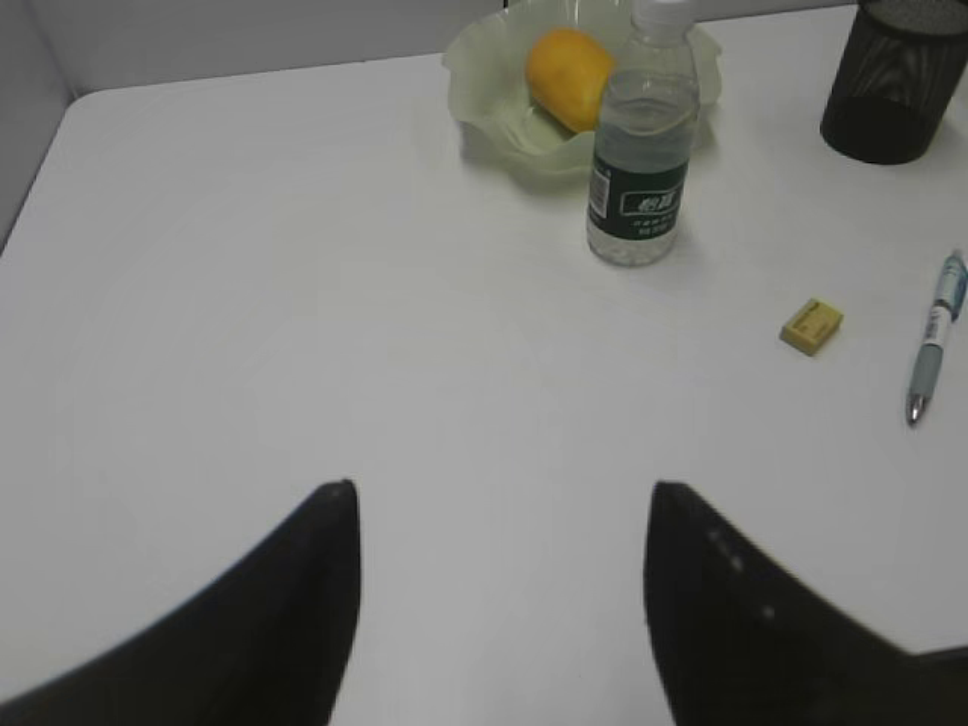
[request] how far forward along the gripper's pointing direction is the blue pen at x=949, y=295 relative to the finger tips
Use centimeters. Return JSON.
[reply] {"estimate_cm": 33.4}
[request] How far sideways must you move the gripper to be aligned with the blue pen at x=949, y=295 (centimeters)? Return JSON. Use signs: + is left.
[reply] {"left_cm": -27.5}
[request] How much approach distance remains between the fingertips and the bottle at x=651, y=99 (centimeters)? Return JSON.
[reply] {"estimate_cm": 33.4}
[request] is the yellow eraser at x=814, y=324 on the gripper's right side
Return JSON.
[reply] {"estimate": true}
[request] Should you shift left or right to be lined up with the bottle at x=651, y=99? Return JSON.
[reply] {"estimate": "right"}
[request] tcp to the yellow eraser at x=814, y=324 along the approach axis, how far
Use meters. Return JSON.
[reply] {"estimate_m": 0.317}
